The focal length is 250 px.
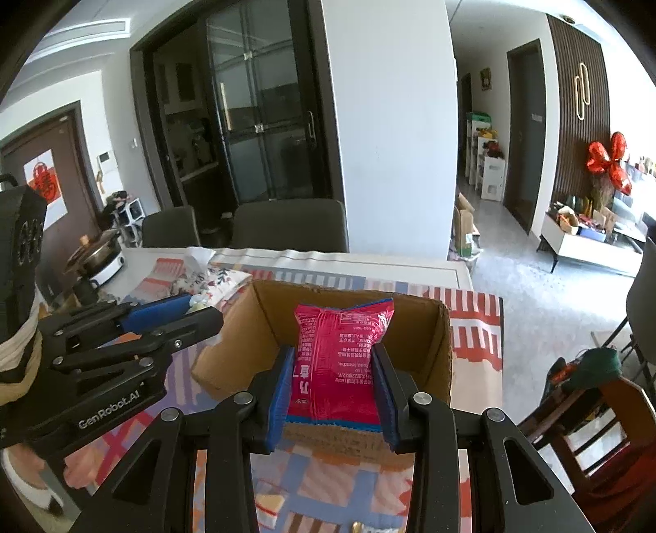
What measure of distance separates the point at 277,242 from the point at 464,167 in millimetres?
3948

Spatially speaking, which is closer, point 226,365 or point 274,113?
point 226,365

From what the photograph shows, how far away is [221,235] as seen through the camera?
2.27 m

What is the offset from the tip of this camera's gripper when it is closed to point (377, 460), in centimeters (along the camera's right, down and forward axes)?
(4.7, 15.0, 8.5)

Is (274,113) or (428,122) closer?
(428,122)

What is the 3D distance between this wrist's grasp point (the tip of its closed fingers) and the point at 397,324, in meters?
0.16

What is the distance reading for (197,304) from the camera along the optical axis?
164 millimetres

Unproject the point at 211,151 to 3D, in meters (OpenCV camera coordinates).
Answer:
(-1.549, -1.680, 2.674)

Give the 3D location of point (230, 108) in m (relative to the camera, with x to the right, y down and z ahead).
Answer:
(-0.630, -1.076, 1.203)

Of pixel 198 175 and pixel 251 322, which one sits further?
pixel 198 175

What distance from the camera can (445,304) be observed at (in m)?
0.44

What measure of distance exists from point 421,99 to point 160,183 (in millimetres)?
1935

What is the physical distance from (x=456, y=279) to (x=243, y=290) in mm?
427

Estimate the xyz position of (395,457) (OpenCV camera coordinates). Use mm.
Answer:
(58, 158, 183)

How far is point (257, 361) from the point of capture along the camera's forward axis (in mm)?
324

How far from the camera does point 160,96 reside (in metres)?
1.25

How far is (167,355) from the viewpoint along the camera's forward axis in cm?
9.6

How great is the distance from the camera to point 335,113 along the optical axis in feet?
3.38

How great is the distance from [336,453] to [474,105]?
4887 millimetres

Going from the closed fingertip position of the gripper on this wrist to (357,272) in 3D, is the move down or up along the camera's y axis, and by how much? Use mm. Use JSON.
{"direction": "up", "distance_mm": 58}

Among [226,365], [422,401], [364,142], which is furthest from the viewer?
[364,142]

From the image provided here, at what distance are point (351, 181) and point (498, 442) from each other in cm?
132.3

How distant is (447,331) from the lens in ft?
0.70

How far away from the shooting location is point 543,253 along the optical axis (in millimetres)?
1714

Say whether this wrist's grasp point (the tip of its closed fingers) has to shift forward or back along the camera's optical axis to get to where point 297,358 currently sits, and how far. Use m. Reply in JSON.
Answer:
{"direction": "back", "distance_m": 0.021}

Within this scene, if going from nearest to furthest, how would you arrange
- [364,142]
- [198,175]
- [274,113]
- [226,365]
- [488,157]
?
[226,365]
[364,142]
[274,113]
[198,175]
[488,157]

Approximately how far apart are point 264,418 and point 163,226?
1.10m
